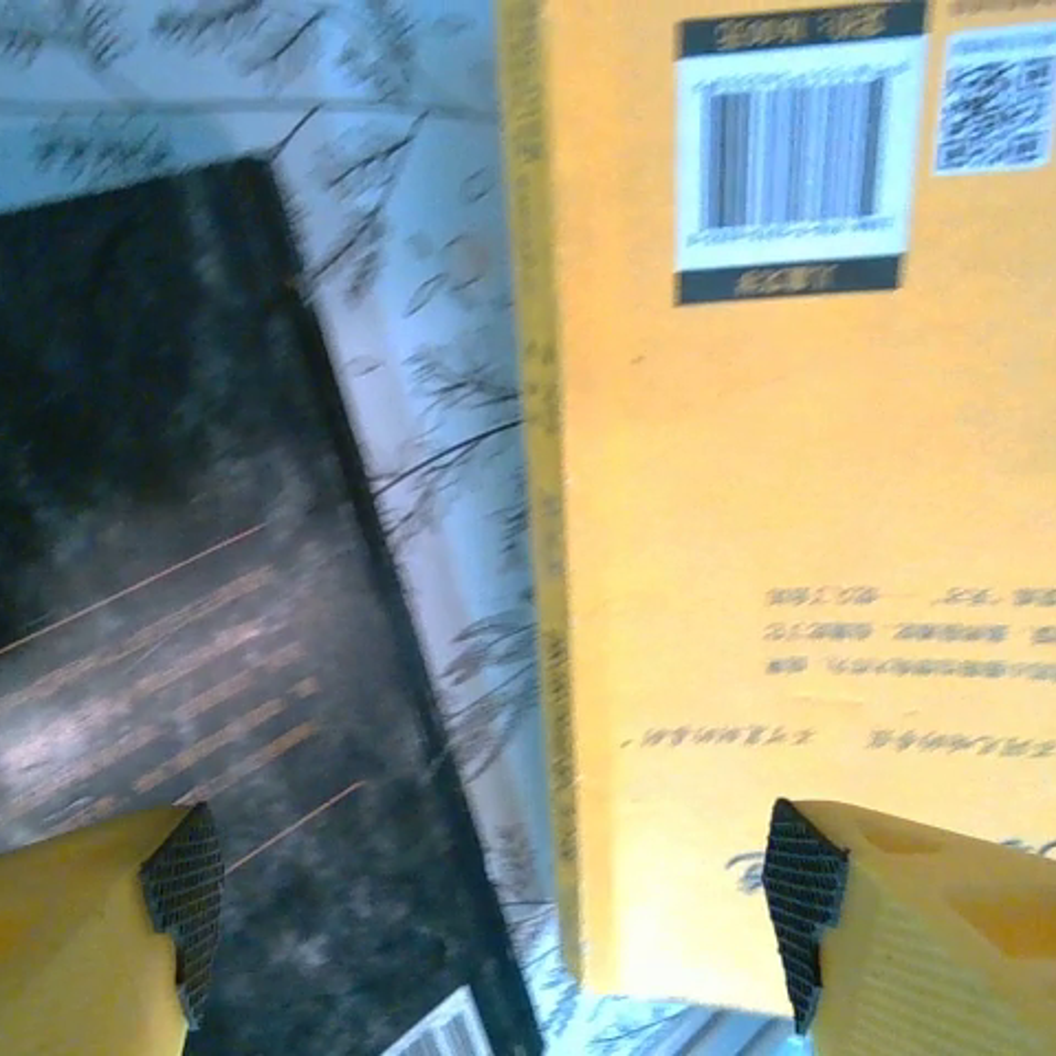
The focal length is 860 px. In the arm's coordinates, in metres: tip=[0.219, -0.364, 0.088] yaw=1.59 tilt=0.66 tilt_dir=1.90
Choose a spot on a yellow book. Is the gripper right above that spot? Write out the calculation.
Yellow book: at (845, 254)
Spot straight below the gripper: (276, 668)
Error right in the picture ≈ 0.074 m
Error up in the picture ≈ 0.064 m
Picture right, in the arm's axes = (cos(yaw), sin(yaw)) = (cos(1.59), sin(1.59)) = (-0.019, 1.000)
Picture up, in the arm's axes = (-sin(yaw), cos(yaw)) = (-1.000, -0.019)
Move = error right × picture right + error up × picture up = 0.074 × (-0.019, 1.000) + 0.064 × (-1.000, -0.019) = (-0.065, 0.073) m
Target = tip + move = (0.219, -0.364) + (-0.065, 0.073) = (0.154, -0.291) m
Length of the move = √((-0.065)² + 0.073²) = 0.098 m
Lined up (within 0.02 m)? 0.098 ≥ 0.02, so no
